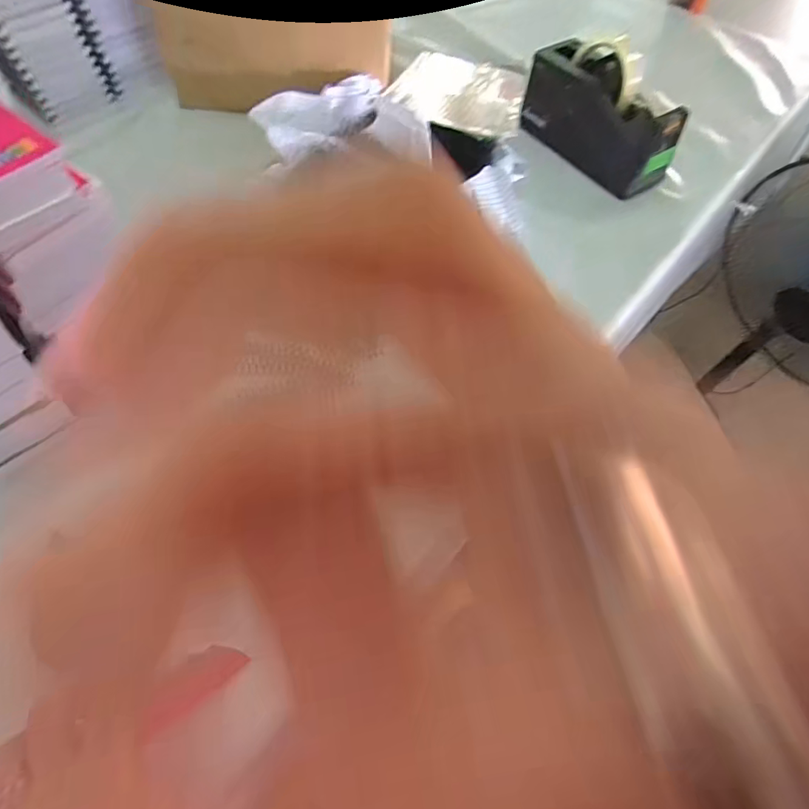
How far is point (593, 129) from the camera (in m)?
0.557
